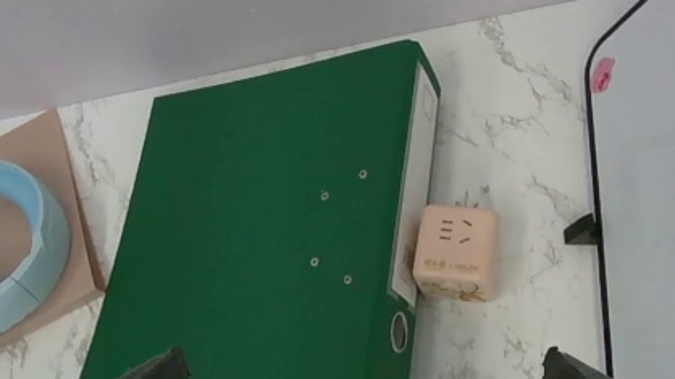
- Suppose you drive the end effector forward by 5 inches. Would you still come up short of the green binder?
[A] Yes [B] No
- A
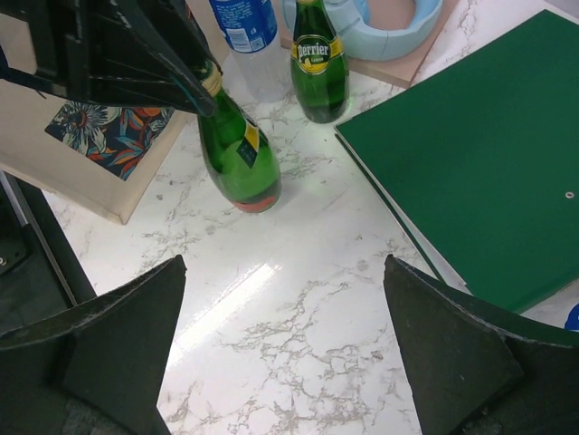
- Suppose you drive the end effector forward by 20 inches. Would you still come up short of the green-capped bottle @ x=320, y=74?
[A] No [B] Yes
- A
